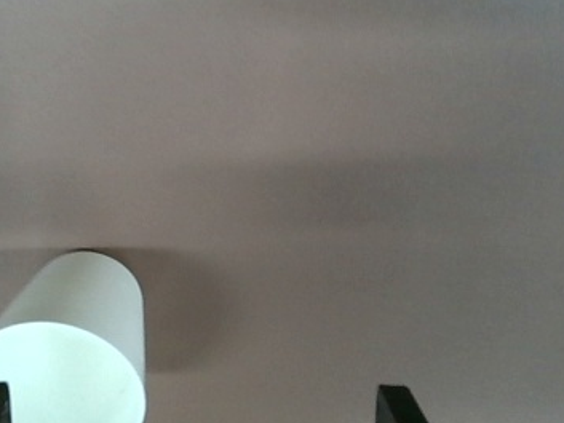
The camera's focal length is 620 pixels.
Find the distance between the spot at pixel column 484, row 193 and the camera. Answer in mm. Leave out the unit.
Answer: 326
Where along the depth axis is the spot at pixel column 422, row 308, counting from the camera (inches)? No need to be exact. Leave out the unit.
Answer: 14
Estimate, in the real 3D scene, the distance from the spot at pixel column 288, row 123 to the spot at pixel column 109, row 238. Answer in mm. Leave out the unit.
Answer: 109
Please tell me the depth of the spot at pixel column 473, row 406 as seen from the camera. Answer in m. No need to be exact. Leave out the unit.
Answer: 0.38
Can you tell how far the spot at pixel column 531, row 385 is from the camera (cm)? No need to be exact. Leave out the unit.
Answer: 38
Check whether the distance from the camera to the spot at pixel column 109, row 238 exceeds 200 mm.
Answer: yes
